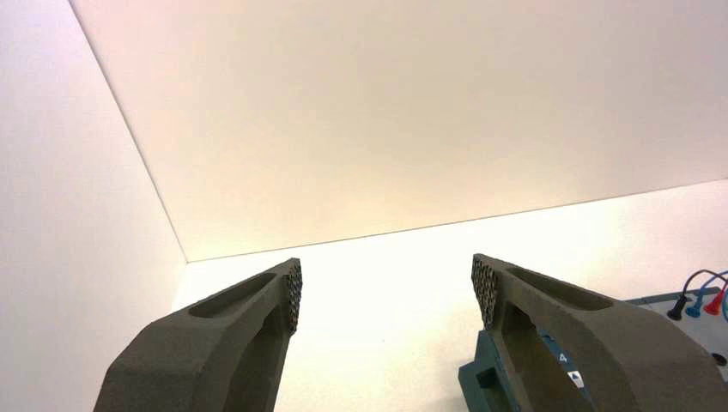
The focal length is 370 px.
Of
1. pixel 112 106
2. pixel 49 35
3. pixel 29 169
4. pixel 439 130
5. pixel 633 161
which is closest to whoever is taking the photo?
pixel 29 169

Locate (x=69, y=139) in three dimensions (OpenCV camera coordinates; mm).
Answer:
(-342, -81, 429)

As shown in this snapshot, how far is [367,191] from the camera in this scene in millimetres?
669

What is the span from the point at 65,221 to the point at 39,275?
0.225 feet

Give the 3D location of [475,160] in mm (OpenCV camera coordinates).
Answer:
(200, -86, 664)

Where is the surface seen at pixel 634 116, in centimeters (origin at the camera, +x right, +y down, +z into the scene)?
(48.5, -16.6, 65.8)

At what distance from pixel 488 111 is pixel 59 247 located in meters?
0.61

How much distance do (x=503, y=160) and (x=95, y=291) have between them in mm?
646

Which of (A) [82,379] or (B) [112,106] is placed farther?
(B) [112,106]

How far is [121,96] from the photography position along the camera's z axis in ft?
1.73

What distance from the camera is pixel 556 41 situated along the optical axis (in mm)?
568

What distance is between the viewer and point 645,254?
24.36 inches

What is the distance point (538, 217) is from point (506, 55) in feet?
1.05

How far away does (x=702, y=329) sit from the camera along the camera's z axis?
0.41 meters

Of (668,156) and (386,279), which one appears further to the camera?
(668,156)

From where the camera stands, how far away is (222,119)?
1.852 ft

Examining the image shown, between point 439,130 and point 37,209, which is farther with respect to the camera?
point 439,130

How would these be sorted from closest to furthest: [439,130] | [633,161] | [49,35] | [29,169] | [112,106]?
[29,169] → [49,35] → [112,106] → [439,130] → [633,161]

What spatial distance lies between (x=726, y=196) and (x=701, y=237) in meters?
0.17

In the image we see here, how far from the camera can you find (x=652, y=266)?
23.50 inches

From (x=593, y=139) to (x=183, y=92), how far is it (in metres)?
0.69

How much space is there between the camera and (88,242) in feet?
1.45

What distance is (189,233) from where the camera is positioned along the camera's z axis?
0.67 meters
